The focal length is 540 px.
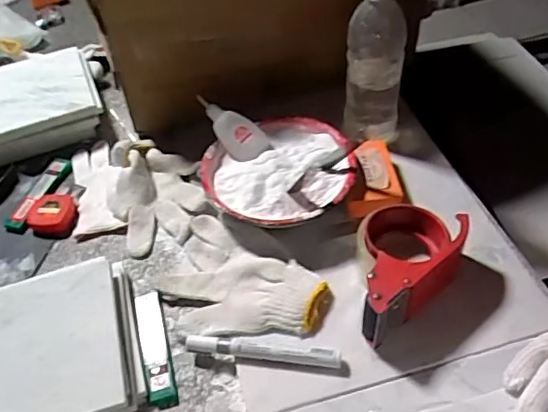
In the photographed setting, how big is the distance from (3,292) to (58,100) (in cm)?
30.1

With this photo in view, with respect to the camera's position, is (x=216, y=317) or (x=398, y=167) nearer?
(x=216, y=317)

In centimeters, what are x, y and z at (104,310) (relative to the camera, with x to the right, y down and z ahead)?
(-16.0, 9.8, 51.0)

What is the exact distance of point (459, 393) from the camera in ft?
1.560

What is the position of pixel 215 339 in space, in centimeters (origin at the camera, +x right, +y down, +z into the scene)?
(-5.5, 12.7, 51.4)

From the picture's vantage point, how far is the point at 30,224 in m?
0.642

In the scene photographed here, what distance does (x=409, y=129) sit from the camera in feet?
2.270

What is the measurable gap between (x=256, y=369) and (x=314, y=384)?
0.176 feet

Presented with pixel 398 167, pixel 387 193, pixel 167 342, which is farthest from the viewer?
pixel 398 167

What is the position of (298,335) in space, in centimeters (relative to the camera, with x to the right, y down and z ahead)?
(2.4, 12.3, 51.5)

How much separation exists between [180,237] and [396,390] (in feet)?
0.920

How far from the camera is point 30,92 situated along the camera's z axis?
0.755m

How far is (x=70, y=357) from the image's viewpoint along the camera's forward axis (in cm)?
47.7

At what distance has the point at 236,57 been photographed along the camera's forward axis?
2.246ft

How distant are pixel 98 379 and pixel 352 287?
25.3cm

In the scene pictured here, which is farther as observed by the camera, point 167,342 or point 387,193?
point 387,193

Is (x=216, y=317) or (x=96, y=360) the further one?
(x=216, y=317)

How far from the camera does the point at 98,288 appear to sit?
527 mm

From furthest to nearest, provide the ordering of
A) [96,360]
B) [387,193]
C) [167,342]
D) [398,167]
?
[398,167] → [387,193] → [167,342] → [96,360]

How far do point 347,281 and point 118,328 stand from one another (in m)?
0.228

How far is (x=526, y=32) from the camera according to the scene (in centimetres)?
171.1

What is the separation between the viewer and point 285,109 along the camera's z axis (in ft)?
2.628

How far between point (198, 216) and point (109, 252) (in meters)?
0.111
